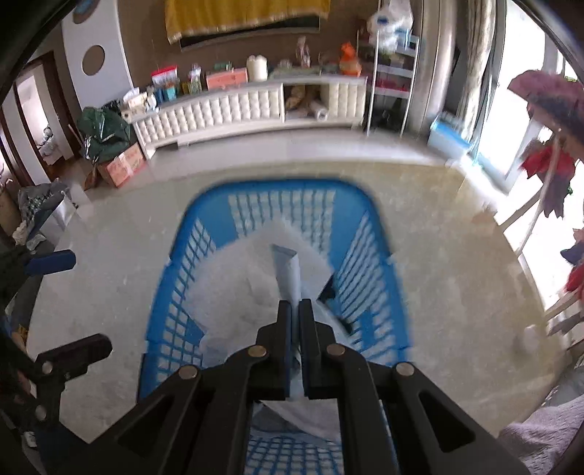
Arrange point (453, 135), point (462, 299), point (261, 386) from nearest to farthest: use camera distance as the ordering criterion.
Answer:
point (261, 386)
point (462, 299)
point (453, 135)

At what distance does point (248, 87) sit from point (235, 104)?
0.151m

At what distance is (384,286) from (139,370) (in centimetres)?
30.4

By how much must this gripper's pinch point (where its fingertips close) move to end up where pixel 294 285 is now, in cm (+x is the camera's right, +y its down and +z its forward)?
(-0.1, -1.7, -1.1)

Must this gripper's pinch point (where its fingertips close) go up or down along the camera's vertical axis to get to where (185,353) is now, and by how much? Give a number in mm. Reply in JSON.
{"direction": "down", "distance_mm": 51}

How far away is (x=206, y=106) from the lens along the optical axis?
1.239m

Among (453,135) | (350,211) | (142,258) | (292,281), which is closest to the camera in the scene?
(292,281)

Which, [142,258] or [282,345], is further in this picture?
[142,258]

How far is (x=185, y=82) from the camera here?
1.070 meters

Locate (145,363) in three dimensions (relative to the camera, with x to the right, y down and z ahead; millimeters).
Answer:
(-102, 79, 115)

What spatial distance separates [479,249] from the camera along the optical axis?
29.1cm

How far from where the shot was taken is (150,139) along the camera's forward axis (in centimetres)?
133.4

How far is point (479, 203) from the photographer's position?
0.363m

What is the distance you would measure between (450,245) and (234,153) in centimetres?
137.6

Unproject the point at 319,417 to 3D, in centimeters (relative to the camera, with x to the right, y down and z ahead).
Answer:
(1.8, 11.7, 12.4)

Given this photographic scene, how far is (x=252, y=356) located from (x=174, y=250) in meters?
0.134

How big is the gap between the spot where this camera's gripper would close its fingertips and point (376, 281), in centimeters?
6.4

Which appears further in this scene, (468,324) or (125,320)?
(125,320)

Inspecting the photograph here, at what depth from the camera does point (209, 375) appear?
6.5cm

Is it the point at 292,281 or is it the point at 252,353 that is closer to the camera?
the point at 252,353

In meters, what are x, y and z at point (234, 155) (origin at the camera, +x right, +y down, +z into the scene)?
(-0.378, -0.609, 1.328)

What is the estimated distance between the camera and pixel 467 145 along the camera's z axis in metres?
1.140

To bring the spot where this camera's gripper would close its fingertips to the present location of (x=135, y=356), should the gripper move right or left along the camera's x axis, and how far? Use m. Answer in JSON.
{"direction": "left", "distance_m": 0.216}

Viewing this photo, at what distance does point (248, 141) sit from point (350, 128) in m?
0.791

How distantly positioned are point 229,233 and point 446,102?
207.9 cm

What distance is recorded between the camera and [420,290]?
0.259m

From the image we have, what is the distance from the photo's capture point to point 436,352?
20.7 cm
